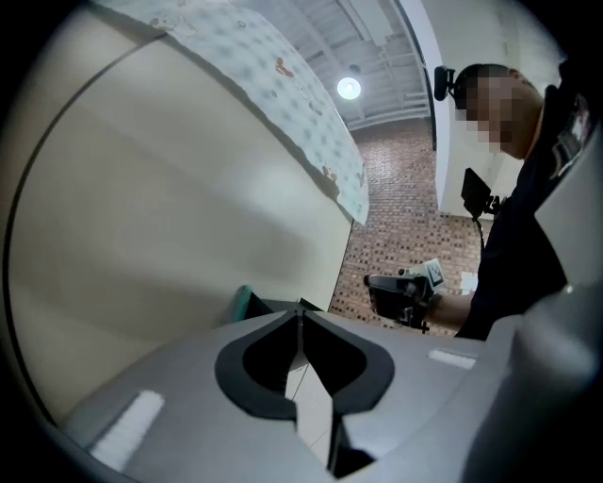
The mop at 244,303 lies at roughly 26.7 centimeters from the camera.
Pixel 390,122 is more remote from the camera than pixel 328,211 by 205.2 centimeters.
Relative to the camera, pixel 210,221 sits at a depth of 21.8 centimeters.
